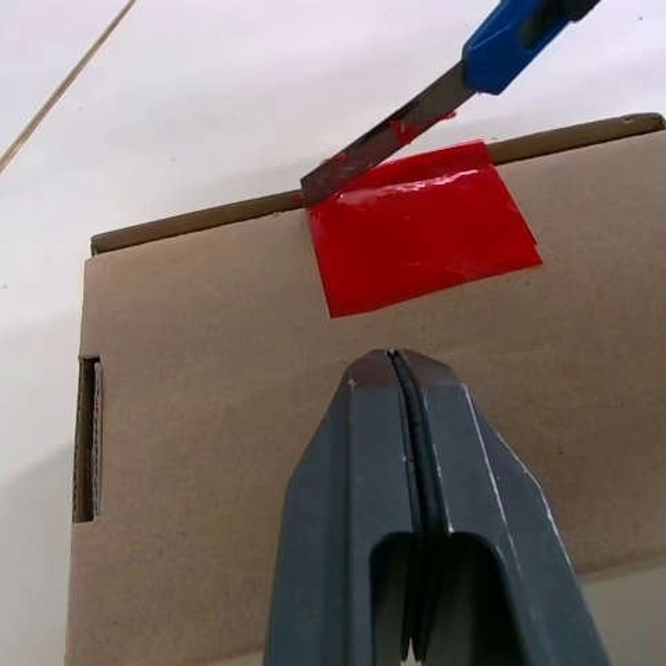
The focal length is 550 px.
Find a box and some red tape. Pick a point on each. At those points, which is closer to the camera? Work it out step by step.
Box: at (629, 361), depth ≈ 10.3 cm
Red tape: at (429, 222), depth ≈ 12.5 cm
Comparison: 10.3 < 12.5
Closer: box
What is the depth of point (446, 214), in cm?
12.6
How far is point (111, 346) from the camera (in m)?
0.115
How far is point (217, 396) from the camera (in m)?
0.107
